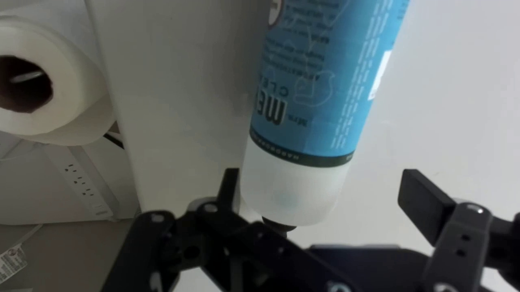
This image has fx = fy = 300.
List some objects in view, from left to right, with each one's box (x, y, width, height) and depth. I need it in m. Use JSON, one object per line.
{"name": "white paper tag", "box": [0, 244, 28, 40], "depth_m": 0.497}
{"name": "white paper towel roll", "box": [0, 0, 115, 146], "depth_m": 0.213}
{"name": "white power strip", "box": [43, 145, 76, 75], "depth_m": 0.547}

